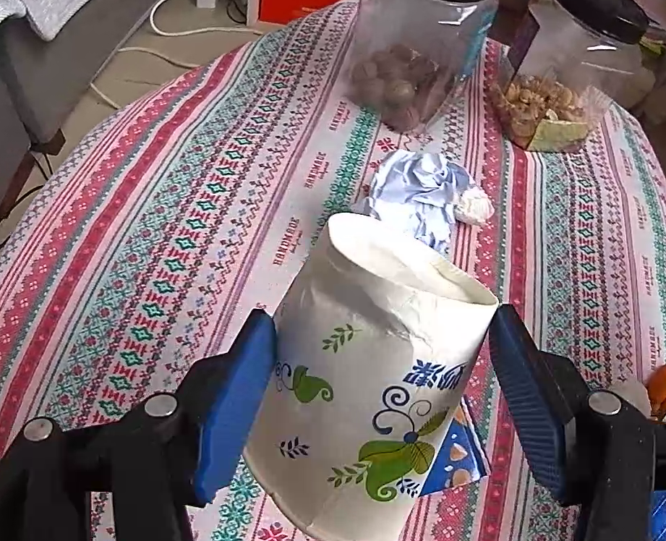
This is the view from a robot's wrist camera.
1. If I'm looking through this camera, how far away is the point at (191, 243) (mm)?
307 mm.
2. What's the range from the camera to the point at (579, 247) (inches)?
Roughly 13.7 in.
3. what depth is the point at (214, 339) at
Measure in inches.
Depth: 10.9 in.
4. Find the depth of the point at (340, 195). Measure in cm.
About 34.2 cm from the camera.
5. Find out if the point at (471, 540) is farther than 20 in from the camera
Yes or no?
No
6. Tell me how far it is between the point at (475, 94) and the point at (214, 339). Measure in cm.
35.1 cm
